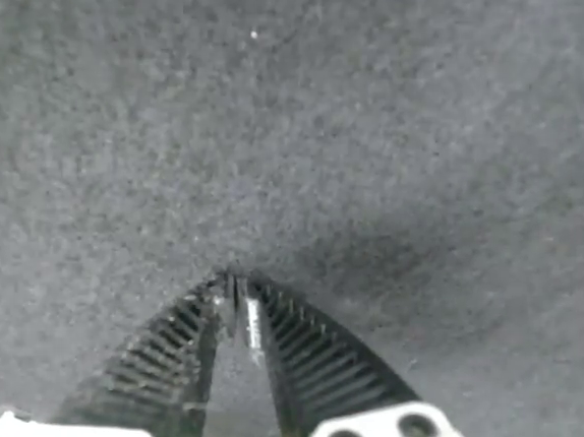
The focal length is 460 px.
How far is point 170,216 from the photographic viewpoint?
0.105m

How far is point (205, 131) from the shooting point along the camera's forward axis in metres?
0.096

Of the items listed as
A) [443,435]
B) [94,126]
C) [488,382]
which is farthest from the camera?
[488,382]

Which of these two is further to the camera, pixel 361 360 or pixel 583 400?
pixel 583 400

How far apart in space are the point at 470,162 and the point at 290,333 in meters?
0.053

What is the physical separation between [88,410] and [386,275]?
0.228 ft

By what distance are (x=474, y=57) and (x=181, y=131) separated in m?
0.059

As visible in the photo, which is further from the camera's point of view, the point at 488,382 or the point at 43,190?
the point at 488,382

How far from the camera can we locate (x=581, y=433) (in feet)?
0.461

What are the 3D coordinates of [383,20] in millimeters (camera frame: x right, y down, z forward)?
(16, -36, 85)

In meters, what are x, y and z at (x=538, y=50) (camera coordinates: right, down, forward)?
(0.045, -0.031, 0.086)

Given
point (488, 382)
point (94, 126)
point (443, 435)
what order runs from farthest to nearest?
point (488, 382), point (94, 126), point (443, 435)

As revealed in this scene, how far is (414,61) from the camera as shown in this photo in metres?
0.088

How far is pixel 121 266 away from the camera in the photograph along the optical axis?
0.113 metres

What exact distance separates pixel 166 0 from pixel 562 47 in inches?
2.84

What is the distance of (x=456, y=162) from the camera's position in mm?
98

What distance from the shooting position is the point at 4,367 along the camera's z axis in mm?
136

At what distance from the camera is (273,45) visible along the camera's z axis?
0.087 meters

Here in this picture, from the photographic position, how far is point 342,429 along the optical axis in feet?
0.254

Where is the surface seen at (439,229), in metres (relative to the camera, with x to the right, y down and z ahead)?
(0.033, 0.002, 0.107)

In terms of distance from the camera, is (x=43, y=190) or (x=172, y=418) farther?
(x=43, y=190)

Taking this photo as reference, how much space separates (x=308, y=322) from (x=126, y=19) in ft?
0.240
